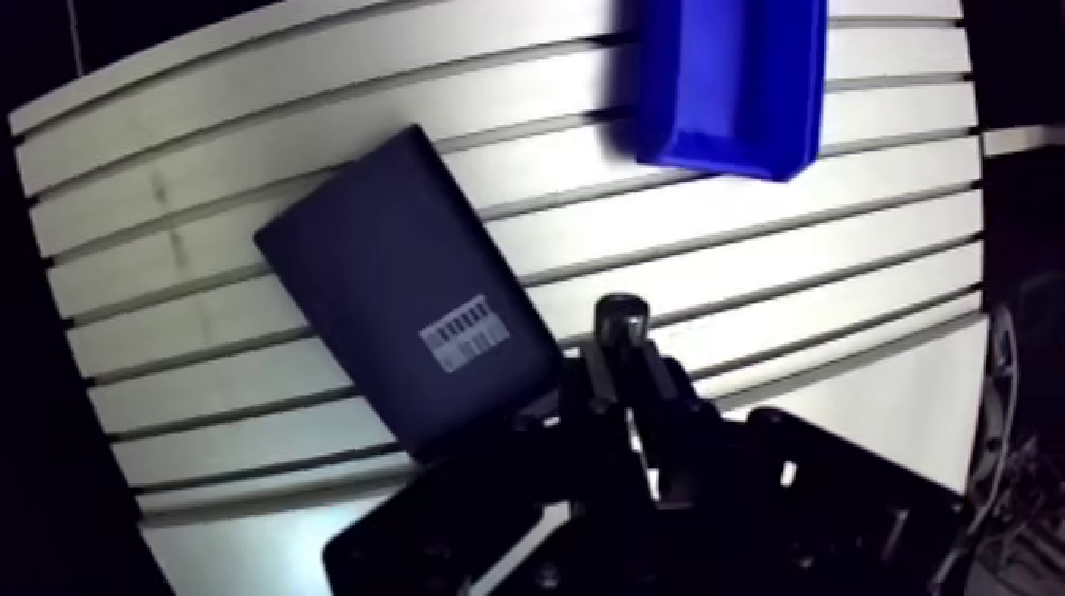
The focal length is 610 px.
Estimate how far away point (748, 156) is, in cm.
38.5
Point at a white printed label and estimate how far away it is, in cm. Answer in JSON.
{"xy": [468, 332], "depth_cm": 40.9}
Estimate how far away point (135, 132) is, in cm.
35.3
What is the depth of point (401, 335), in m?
0.405
